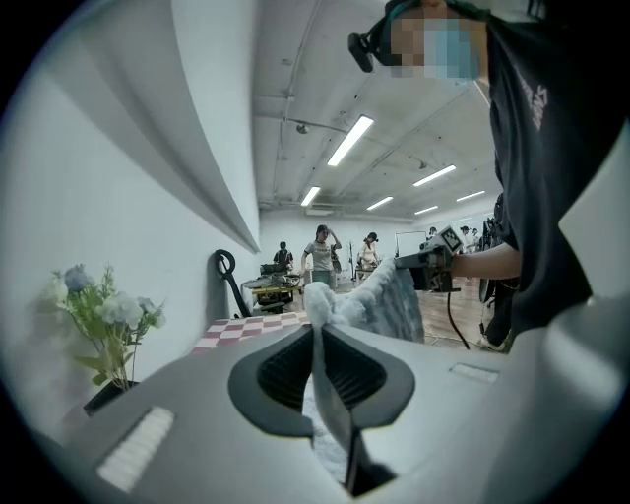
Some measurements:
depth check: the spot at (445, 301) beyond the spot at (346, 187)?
No.
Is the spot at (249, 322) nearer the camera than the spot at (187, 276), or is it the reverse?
The spot at (187, 276).
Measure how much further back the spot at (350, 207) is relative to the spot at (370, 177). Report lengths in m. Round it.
1.4 meters.
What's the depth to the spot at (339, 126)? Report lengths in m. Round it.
2.0 meters.
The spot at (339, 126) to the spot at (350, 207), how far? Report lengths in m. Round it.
3.6 meters.
